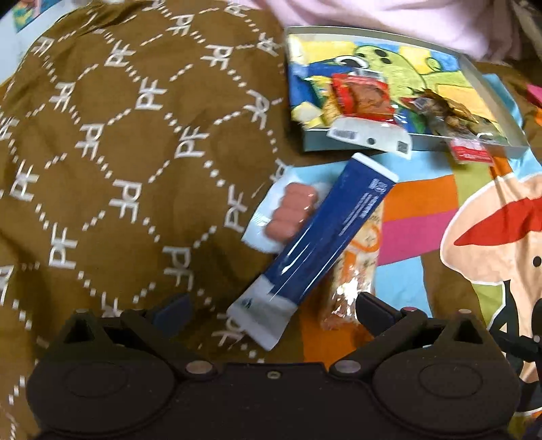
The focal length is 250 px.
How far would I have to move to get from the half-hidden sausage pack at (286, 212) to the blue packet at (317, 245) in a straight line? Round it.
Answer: Around 0.05 m, point to point.
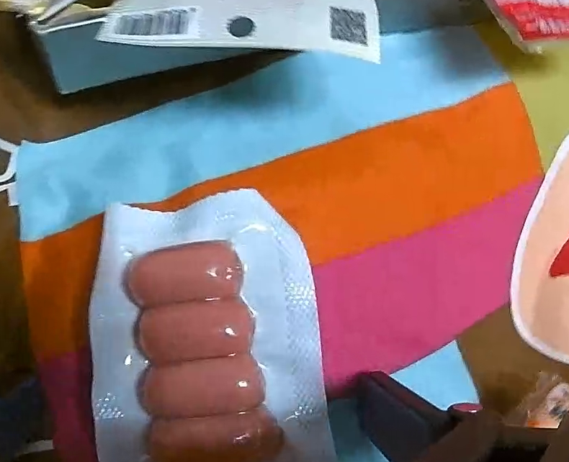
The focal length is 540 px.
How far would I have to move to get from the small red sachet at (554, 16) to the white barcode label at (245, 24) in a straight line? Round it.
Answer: Around 0.12 m, point to point.
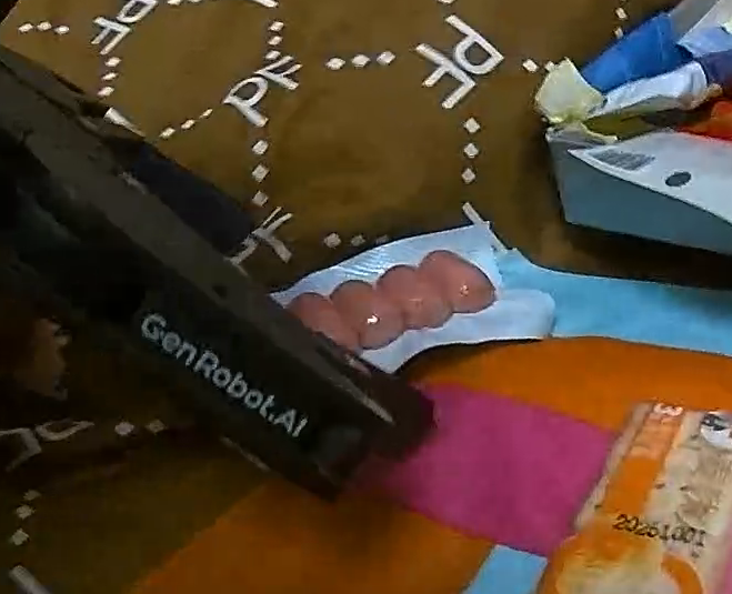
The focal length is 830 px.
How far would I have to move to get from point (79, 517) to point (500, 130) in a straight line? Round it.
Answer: Around 0.19 m, point to point.
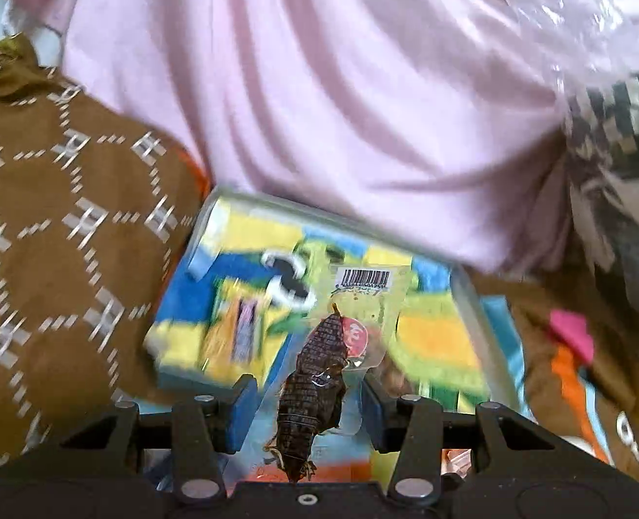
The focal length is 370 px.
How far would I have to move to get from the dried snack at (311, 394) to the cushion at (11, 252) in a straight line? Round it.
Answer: Around 0.22 m, point to point.
